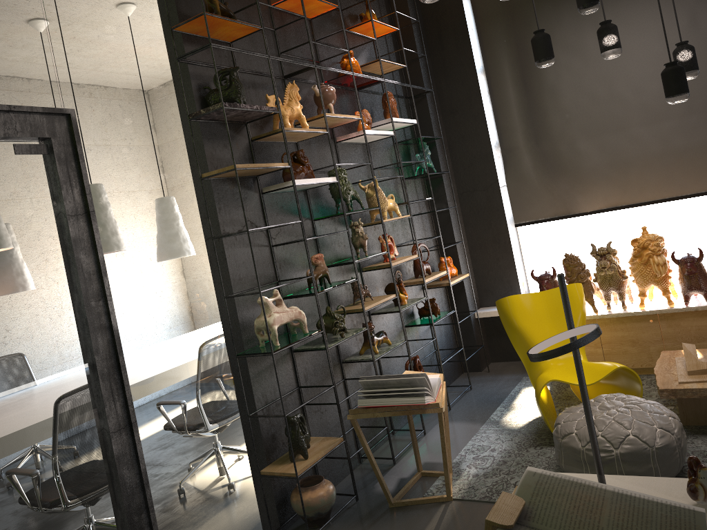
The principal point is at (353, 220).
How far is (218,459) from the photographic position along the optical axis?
325 cm

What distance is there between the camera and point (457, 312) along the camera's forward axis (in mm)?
5904

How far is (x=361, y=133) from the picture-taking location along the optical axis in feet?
15.0

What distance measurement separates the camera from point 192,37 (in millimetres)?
3544

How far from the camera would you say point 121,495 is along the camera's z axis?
2.75 meters

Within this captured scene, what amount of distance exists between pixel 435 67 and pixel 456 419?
3.38 m

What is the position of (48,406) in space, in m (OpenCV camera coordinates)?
(-1.28, 0.78, 2.56)

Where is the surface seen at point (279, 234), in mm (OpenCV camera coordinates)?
(-471, 87, 3914)

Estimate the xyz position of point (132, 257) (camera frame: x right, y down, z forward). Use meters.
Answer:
(-1.09, 0.18, 3.01)

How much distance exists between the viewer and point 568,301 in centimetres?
160

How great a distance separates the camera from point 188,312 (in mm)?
3253

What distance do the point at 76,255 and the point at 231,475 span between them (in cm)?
147

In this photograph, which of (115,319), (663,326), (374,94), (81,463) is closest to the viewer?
(81,463)

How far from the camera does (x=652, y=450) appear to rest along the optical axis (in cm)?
306

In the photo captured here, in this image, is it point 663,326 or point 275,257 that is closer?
point 275,257

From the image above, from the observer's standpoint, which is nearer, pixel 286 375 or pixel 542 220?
pixel 286 375

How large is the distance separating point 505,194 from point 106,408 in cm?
430

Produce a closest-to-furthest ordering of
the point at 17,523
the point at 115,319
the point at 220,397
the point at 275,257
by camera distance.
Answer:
the point at 17,523 → the point at 115,319 → the point at 220,397 → the point at 275,257

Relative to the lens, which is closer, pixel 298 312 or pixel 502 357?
pixel 298 312

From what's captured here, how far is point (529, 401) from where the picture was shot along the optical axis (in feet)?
15.6

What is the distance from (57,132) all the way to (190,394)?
1.45 meters

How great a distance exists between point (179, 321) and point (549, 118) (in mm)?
3892

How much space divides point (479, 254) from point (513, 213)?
1.76 feet
